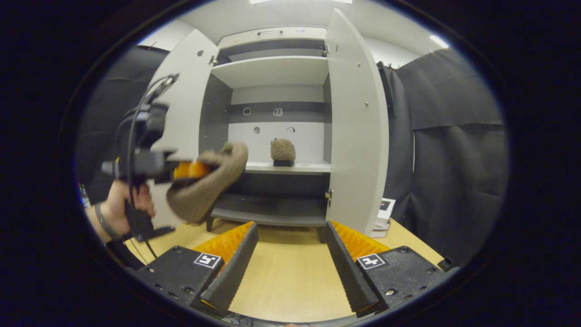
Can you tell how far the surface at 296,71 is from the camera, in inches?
19.2 in.
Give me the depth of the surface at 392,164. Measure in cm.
The depth is 85.2 cm.
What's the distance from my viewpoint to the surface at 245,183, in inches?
About 27.7 in from the camera.
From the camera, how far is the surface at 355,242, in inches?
3.7 in.
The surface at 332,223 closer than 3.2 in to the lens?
No
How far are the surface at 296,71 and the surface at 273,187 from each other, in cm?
Around 61.2 cm, point to point.
